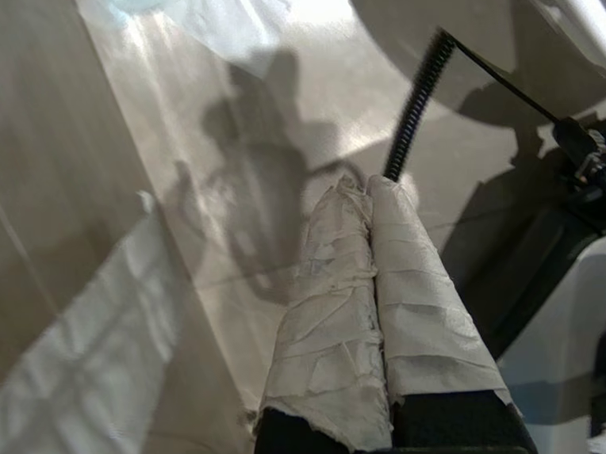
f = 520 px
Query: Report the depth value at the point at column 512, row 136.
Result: ~65.9 cm.
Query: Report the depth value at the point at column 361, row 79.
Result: ~57.7 cm.
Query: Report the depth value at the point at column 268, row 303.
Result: ~69.4 cm.
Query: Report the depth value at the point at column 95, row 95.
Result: ~55.6 cm.
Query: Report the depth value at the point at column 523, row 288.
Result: ~49.1 cm.
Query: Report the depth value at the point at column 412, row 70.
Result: ~57.4 cm.
